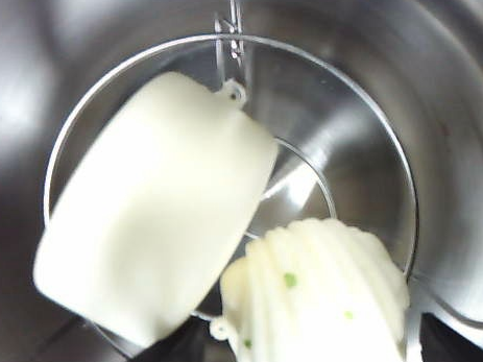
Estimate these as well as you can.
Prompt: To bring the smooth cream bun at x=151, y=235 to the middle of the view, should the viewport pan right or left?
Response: left

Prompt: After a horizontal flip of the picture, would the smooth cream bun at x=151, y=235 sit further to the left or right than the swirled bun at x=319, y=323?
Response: right

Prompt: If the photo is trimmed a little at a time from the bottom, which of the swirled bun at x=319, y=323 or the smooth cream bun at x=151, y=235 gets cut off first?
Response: the swirled bun

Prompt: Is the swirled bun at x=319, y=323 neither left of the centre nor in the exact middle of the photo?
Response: yes

